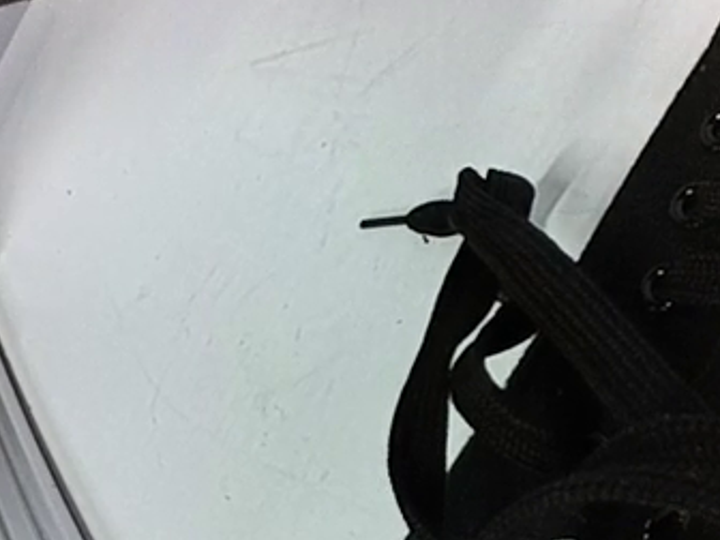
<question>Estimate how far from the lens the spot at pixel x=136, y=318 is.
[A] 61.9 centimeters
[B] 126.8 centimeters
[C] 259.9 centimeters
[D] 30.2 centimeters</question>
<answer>[D] 30.2 centimeters</answer>
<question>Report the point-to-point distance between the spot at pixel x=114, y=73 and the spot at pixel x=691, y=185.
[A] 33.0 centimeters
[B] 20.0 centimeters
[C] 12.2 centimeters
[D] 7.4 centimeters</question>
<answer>[A] 33.0 centimeters</answer>
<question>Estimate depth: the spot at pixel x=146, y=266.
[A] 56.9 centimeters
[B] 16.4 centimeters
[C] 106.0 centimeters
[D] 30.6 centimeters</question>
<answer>[D] 30.6 centimeters</answer>
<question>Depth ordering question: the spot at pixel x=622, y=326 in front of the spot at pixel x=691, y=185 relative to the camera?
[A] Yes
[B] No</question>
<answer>[A] Yes</answer>
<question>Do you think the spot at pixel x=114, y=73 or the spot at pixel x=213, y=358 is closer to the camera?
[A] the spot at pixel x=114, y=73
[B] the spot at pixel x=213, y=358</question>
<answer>[B] the spot at pixel x=213, y=358</answer>
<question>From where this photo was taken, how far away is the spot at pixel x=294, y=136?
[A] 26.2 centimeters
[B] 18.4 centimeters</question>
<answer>[A] 26.2 centimeters</answer>
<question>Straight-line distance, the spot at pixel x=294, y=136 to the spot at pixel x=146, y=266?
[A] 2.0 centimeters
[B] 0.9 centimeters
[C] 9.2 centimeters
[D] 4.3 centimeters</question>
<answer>[C] 9.2 centimeters</answer>
